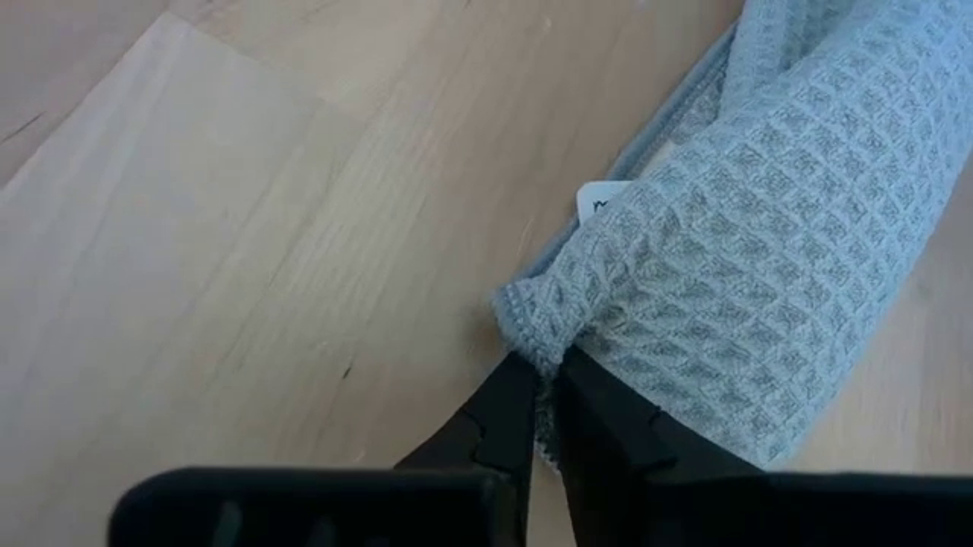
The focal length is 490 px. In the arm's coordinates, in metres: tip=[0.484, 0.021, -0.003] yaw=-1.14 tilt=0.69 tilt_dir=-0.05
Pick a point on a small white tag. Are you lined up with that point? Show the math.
Small white tag: pixel (589, 190)
Where the gripper would land if it went straight down: (536, 364)
Offset right in the picture ≈ 0.013 m
Offset up in the picture ≈ 0.042 m
Picture right, in the arm's axes = (cos(yaw), sin(yaw)) = (cos(-1.14), sin(-1.14)) = (0.418, -0.909)
Picture up, in the arm's axes = (-sin(yaw), cos(yaw)) = (0.909, 0.418)
Move = offset right * picture right + offset up * picture up = 0.013 * (0.418, -0.909) + 0.042 * (0.909, 0.418) = (0.044, 0.006) m
New position = tip + move = (0.484, 0.021) + (0.044, 0.006) = (0.528, 0.027) m
Length of the move = sqrt(0.044^2 + 0.006^2) = 0.044 m
Lined up (within 0.02 m)? 0.044 >= 0.02, so no
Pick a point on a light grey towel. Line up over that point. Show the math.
Light grey towel: pixel (718, 287)
Where the gripper would land if it went straight down: (536, 364)
Offset right in the picture ≈ 0.030 m
Offset up in the picture ≈ 0.014 m
Picture right, in the arm's axes = (cos(yaw), sin(yaw)) = (cos(-1.14), sin(-1.14)) = (0.418, -0.909)
Picture up, in the arm's axes = (-sin(yaw), cos(yaw)) = (0.909, 0.418)
Move = offset right * picture right + offset up * picture up = 0.030 * (0.418, -0.909) + 0.014 * (0.909, 0.418) = (0.025, -0.021) m
New position = tip + move = (0.484, 0.021) + (0.025, -0.021) = (0.509, 0.000) m
Length of the move = sqrt(0.025^2 + (-0.021)^2) = 0.033 m
Lined up before the move (within 0.02 m)? 0.033 >= 0.02, so no
